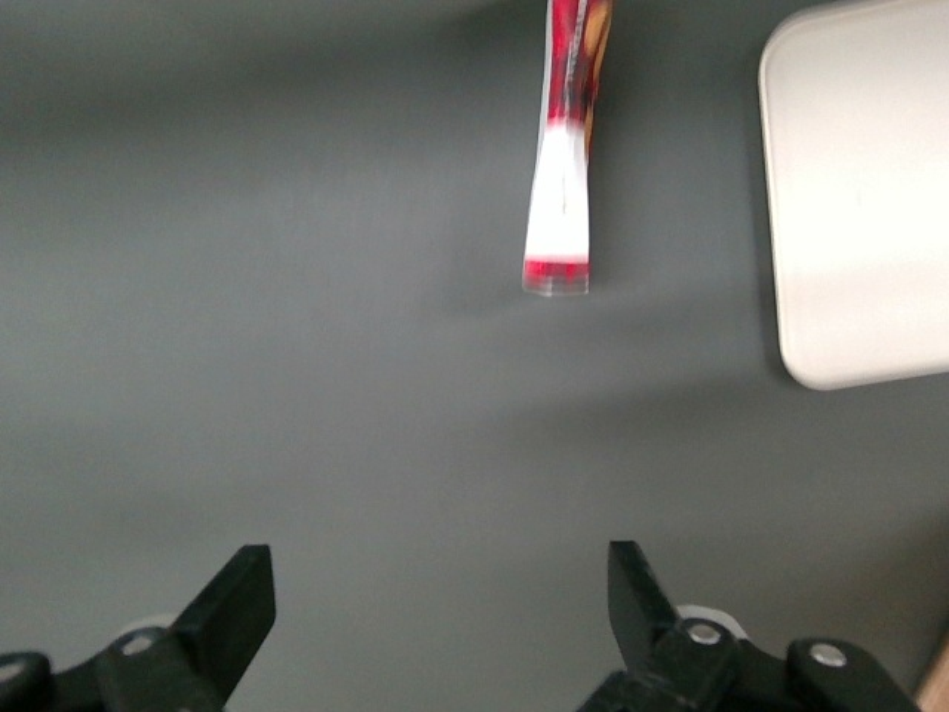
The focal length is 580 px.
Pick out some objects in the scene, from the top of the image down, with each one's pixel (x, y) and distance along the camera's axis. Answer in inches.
white plastic tray: [856, 95], 16.1 in
red white plastic packet: [556, 249], 13.1 in

